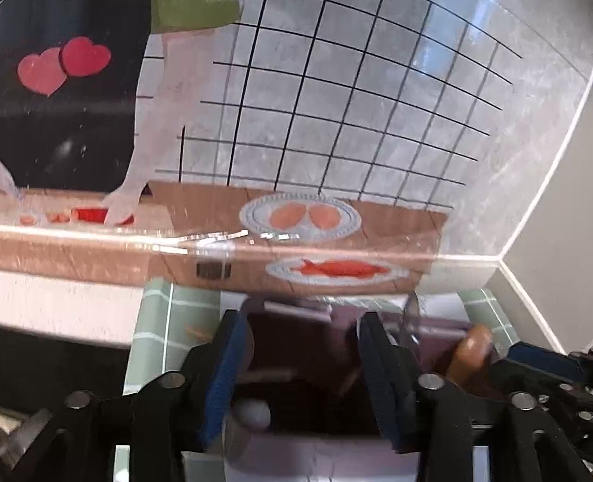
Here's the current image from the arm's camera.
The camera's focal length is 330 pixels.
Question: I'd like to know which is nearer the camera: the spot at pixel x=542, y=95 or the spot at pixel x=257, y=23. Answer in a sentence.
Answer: The spot at pixel x=257, y=23 sits closer.

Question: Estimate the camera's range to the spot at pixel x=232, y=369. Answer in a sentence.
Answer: I'd say 95 mm.

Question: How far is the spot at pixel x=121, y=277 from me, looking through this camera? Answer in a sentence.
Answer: I'd estimate 288 mm.

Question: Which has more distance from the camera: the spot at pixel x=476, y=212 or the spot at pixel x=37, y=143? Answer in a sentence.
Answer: The spot at pixel x=476, y=212 is the more distant one.

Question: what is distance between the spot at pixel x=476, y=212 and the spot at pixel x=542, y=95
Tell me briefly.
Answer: approx 162 mm

